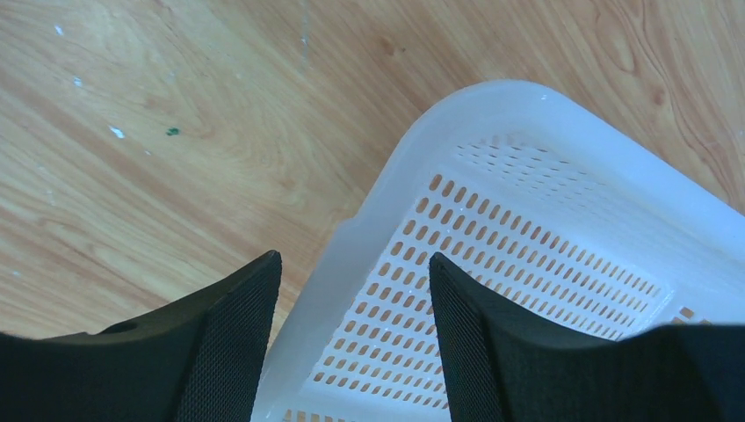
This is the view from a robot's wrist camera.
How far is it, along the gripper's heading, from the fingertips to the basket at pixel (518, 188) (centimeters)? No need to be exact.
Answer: Approximately 6 cm.
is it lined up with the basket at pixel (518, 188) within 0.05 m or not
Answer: No
